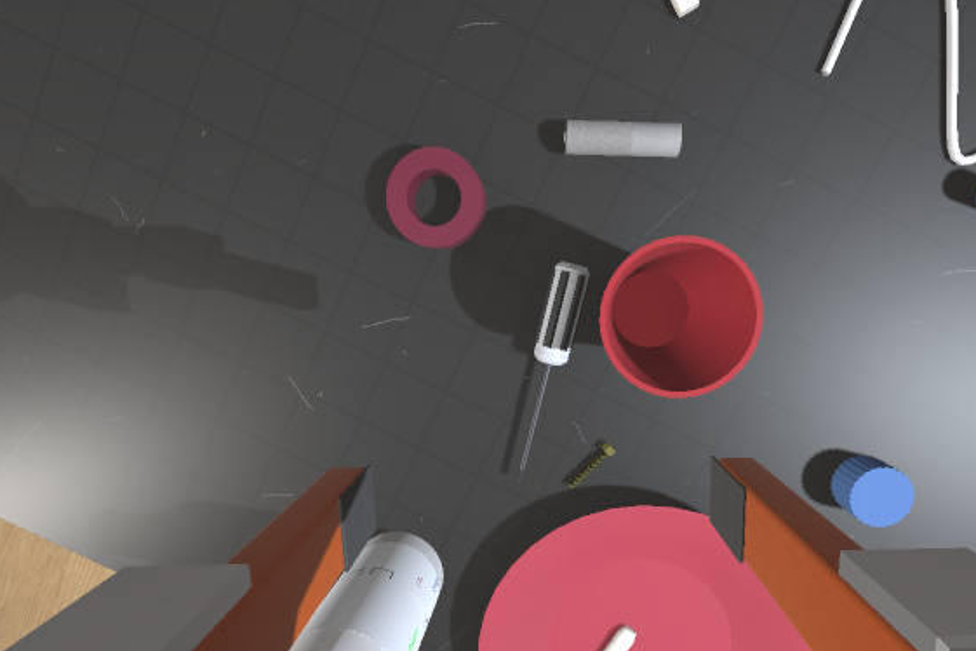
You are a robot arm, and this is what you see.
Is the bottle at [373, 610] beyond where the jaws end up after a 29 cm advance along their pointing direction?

nope

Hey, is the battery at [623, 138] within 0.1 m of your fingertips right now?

nope

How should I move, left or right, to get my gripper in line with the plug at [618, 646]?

right

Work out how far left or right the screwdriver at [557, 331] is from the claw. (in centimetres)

1.1 cm right

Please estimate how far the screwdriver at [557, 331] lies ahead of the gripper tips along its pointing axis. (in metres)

0.180 m

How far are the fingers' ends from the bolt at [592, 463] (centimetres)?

20.6 cm

